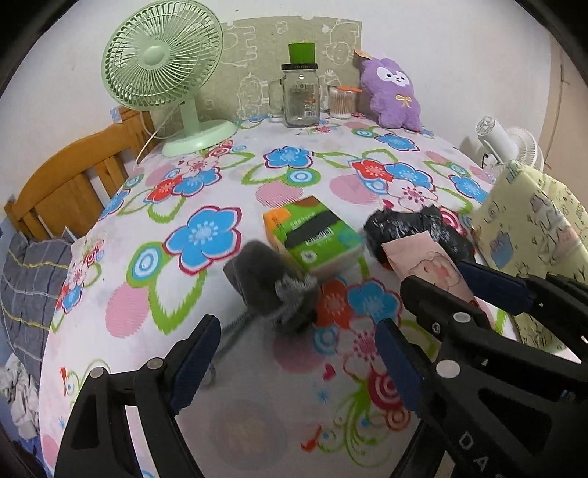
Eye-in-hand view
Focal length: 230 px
Prompt: How far does the camera sit from the spot at <459, 219> in millimetres? Format: JSON
Response: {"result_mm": 211}

Prompt: What's the depth of the spot at <336, 140> in this frame in millimetres? Format: JSON
Response: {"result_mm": 356}

Prompt: the depth at the spot at <445, 229> in millimetres? Format: JSON
Response: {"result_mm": 153}

Prompt: what is distance of the spot at <337, 99> to the camera
In millimetres, please. Format: JSON
Response: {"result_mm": 423}

Prompt: Tell me if the spot at <380, 181> is beyond 100 mm from the camera. Format: JSON
Response: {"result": true}

Prompt: how far apart the spot at <182, 84> and the spot at <250, 403>
In millimetres, please. Format: JSON
Response: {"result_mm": 423}

Prompt: I'd like the distance from the camera to the spot at <182, 84>. In millimetres, please. Format: JSON
Response: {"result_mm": 250}

